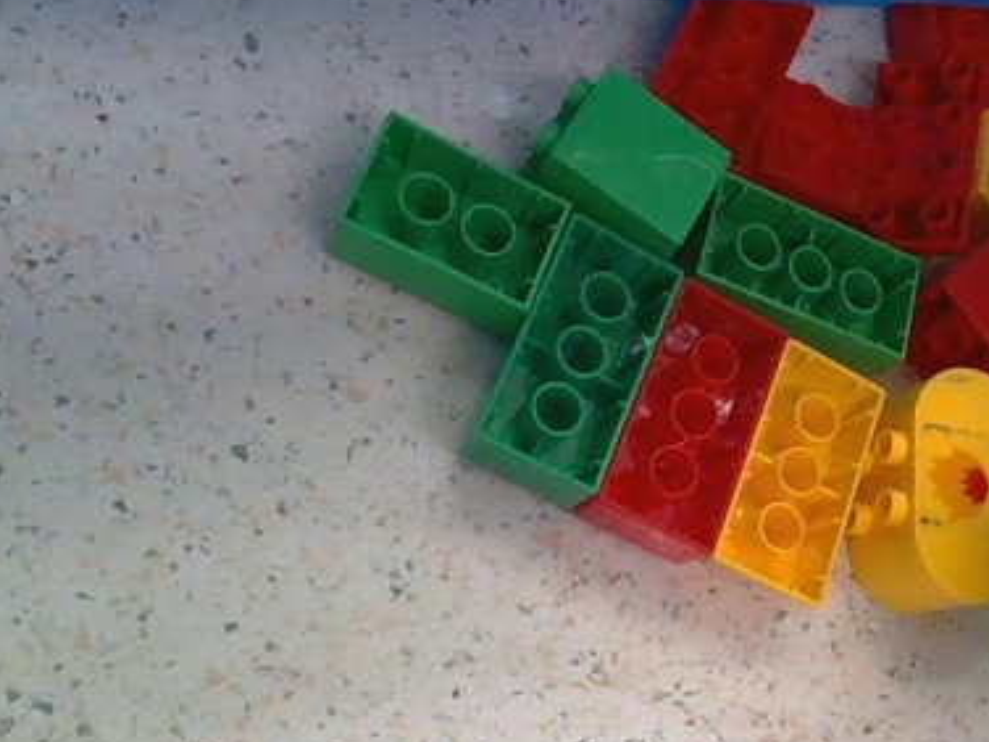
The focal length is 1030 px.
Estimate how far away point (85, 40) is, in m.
0.24
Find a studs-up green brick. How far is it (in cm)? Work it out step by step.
Location: (448, 227)
Edge pixels: (359, 180), (540, 271)
Size in the image = sqrt((540 - 359)**2 + (271 - 180)**2) = 203 px
Real size ~ 4.7 cm
Distance from the camera = focal length * real size / size in the image = 1030 * 4.7 / 203 = 23.8 cm
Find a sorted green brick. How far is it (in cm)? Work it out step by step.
Location: (821, 280)
Edge pixels: (707, 232), (908, 324)
Size in the image = sqrt((908 - 707)**2 + (324 - 232)**2) = 221 px
Real size ~ 6.1 cm
Distance from the camera = focal length * real size / size in the image = 1030 * 6.1 / 221 = 28.4 cm
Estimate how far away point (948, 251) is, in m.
0.28
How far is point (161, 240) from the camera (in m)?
0.24
